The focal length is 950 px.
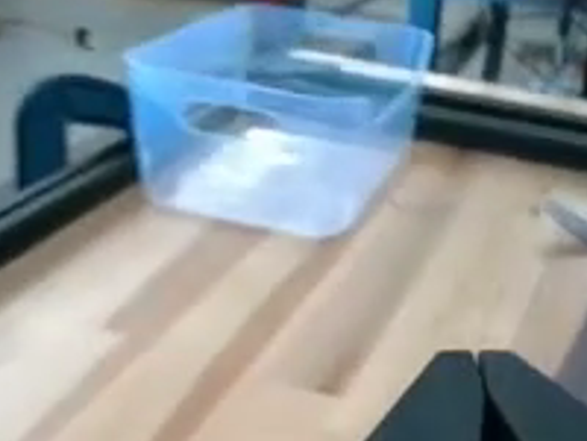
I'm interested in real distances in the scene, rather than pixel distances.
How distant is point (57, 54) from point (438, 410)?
4057 mm

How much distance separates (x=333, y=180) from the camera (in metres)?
0.49

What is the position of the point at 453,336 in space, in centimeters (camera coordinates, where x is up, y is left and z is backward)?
(-5.4, -7.5, -43.5)

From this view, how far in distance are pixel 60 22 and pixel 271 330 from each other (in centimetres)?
426.8

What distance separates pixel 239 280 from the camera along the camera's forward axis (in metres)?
0.47

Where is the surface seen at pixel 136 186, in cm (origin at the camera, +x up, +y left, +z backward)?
(2.0, 9.0, -57.2)

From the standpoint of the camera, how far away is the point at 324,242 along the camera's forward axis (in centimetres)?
51.5

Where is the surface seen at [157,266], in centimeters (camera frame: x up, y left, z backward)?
(-2.3, 6.6, -48.1)

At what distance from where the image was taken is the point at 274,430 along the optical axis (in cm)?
36.4

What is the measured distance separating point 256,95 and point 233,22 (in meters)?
0.17

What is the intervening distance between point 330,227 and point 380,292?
0.06 m

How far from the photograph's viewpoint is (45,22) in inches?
175.48

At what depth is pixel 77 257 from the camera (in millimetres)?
486

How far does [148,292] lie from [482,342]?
15.9cm

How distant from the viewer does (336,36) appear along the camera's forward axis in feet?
2.15

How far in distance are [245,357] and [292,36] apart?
0.32 metres

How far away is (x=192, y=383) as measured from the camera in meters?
0.39

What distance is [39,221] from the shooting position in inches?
19.69
